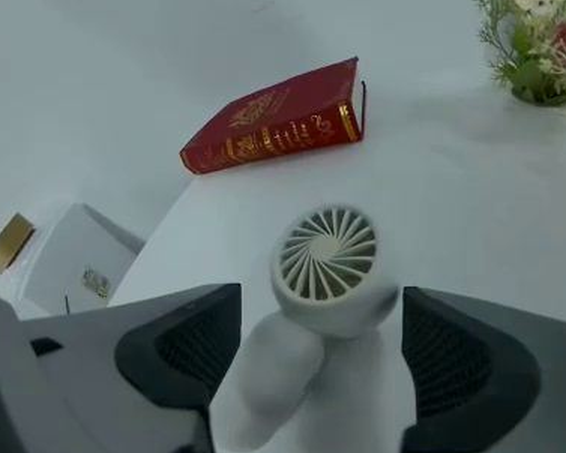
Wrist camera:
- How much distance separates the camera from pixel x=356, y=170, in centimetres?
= 21.9
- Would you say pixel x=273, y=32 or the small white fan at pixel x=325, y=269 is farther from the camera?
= pixel x=273, y=32
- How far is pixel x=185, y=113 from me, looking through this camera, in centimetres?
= 44.6
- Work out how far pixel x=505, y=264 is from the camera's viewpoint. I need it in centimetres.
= 10.6
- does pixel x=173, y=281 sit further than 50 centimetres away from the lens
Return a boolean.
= false
